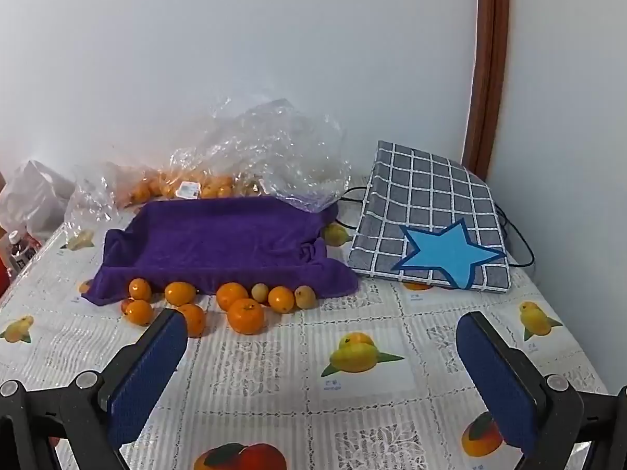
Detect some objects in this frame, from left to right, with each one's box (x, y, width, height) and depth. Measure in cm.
1. purple towel: [84, 197, 274, 108]; 49.5 cm
2. orange fruit: [125, 300, 29, 26]; 33.8 cm
3. orange fruit: [128, 278, 24, 24]; 37.1 cm
4. clear plastic bag: [161, 99, 190, 113]; 61.1 cm
5. orange fruit: [164, 281, 32, 25]; 37.4 cm
6. orange fruit: [177, 303, 29, 35]; 33.7 cm
7. orange fruit: [216, 282, 33, 29]; 37.0 cm
8. orange fruit: [227, 298, 37, 37]; 33.9 cm
9. orange fruit: [251, 283, 18, 21]; 38.9 cm
10. orange fruit: [268, 287, 28, 27]; 37.3 cm
11. orange fruit: [294, 286, 24, 24]; 38.0 cm
12. blue star: [392, 218, 113, 71]; 44.4 cm
13. orange fruit: [461, 412, 42, 45]; 22.3 cm

